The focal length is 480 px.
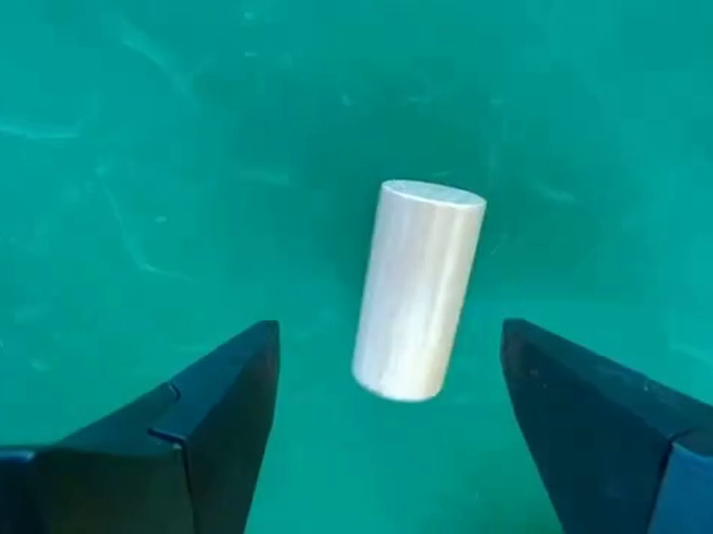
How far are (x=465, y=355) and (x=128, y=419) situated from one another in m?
0.130

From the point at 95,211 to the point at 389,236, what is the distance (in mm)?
119

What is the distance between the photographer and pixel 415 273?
132 millimetres

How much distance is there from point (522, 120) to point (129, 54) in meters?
0.130

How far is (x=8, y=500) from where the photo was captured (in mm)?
36

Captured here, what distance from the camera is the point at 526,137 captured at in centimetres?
14.8

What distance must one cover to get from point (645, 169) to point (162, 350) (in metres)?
0.184

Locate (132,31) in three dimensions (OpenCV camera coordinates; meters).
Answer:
(-0.074, -0.078, 0.159)

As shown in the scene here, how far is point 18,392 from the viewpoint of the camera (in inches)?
8.53

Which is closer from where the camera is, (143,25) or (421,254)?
(421,254)

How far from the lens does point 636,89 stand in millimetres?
139

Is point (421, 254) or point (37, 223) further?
point (37, 223)

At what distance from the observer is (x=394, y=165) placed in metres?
0.158

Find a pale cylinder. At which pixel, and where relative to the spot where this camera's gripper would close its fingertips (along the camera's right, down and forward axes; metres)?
(418, 289), offset (0.006, -0.012, 0.024)

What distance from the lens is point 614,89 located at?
14.0 cm

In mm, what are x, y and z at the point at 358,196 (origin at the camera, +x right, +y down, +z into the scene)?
(1, -24, 163)

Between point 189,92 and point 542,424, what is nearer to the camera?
point 542,424

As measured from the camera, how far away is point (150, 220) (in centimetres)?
17.9
